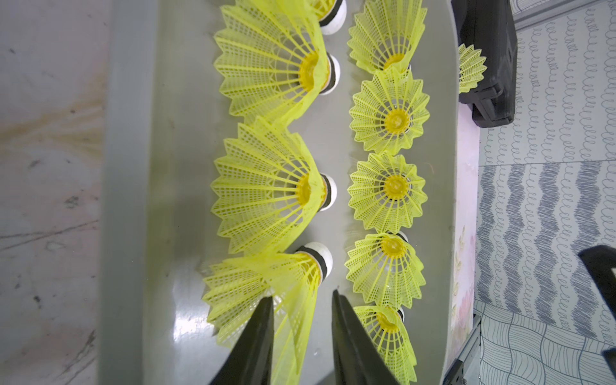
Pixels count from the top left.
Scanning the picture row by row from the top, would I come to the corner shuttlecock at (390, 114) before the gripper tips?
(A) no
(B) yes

B

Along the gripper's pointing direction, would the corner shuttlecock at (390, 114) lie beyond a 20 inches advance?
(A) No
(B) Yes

A

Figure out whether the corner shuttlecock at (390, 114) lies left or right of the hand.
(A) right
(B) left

A

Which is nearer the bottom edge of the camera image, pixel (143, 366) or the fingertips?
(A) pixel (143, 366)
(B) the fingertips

A

